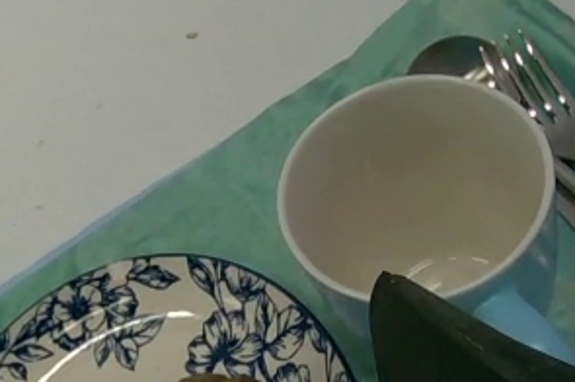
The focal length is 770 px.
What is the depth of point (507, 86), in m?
0.331
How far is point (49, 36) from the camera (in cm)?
54.9
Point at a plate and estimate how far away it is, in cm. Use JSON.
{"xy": [69, 381], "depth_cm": 36.7}
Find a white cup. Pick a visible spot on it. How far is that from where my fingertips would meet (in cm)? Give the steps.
Where the fingertips would meet: at (148, 300), depth ≈ 14.9 cm
White cup: at (420, 180), depth ≈ 28.3 cm
Forward = object depth - fingertip depth = 28.3 - 14.9 = 13.4 cm
Right of the fingertips ≈ 9.5 cm
Down from the fingertips ≈ -2.7 cm
Straight-line distance = √(forward² + right² + down²) = √(13.4² + 9.5² + (-2.7)²) = 16.6 cm
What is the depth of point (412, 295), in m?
0.127
